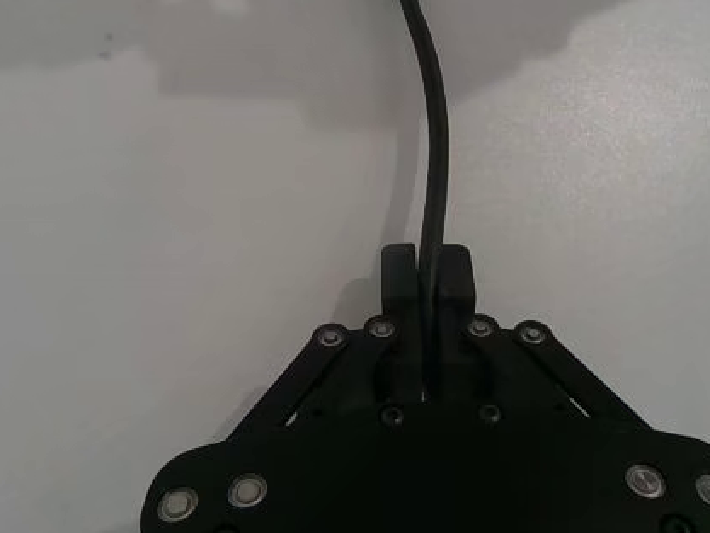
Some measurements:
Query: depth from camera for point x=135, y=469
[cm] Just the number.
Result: 17.8
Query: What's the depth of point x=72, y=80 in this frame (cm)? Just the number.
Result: 18.7
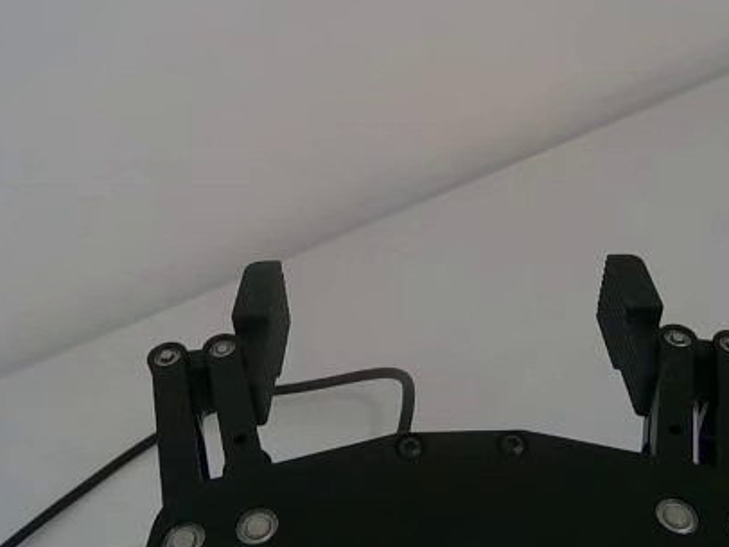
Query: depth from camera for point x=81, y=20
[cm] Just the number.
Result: 37.3
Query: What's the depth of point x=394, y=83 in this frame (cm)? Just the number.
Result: 45.8
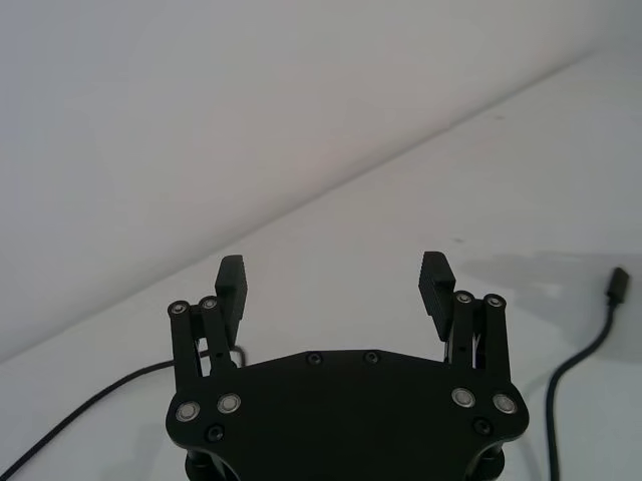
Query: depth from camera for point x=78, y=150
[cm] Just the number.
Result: 34.5
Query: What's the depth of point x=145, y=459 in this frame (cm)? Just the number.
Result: 29.1
